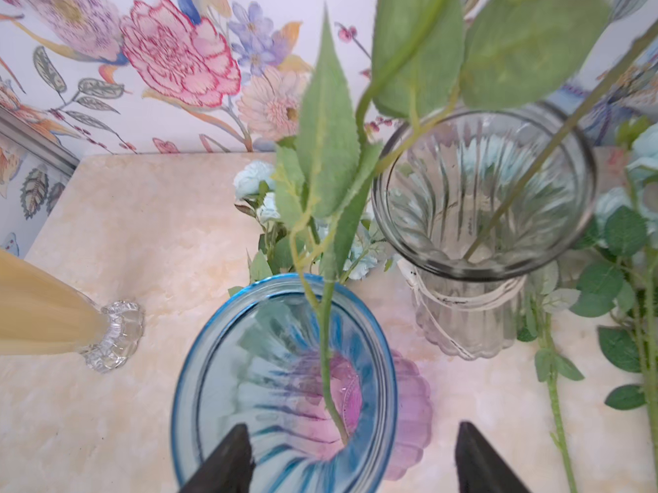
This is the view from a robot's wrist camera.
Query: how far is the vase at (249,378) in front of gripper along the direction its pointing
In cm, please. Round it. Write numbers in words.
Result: Six centimetres.
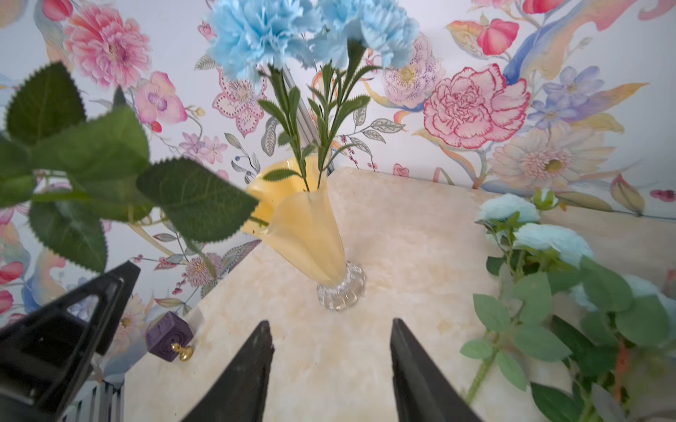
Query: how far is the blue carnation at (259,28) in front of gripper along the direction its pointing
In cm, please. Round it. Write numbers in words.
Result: Nine centimetres.
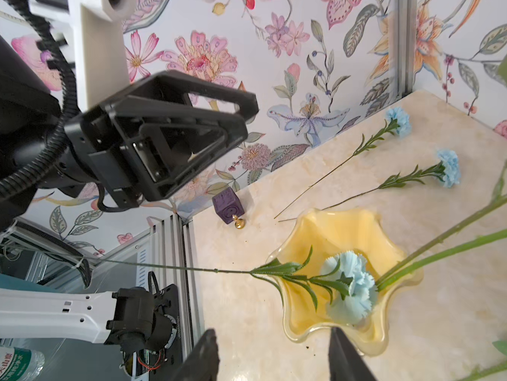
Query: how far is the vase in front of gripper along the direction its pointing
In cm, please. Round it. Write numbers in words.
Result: Nineteen centimetres.
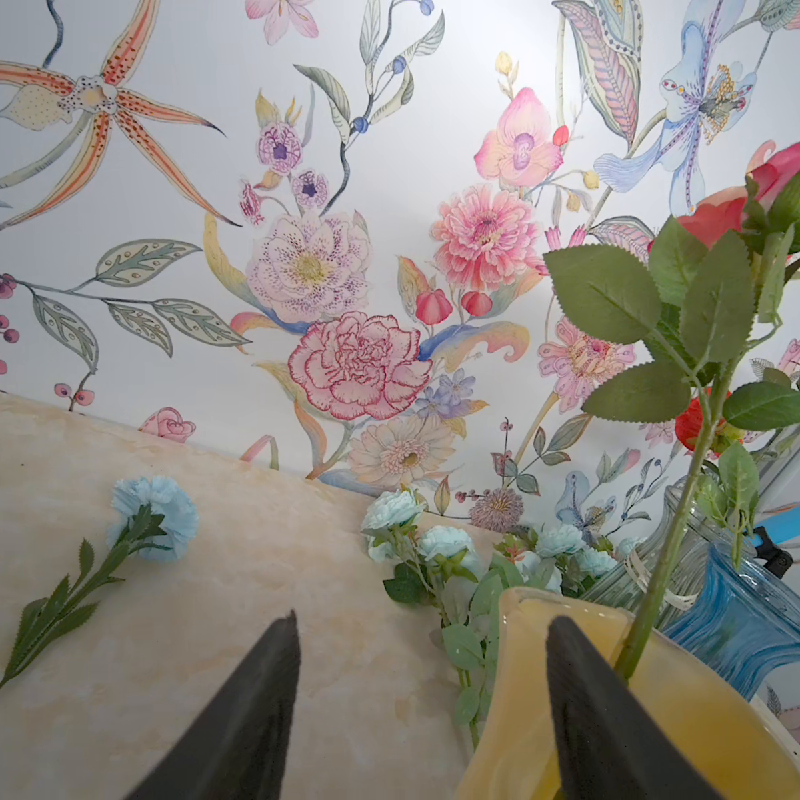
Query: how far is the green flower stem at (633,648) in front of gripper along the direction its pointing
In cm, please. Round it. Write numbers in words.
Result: Six centimetres.
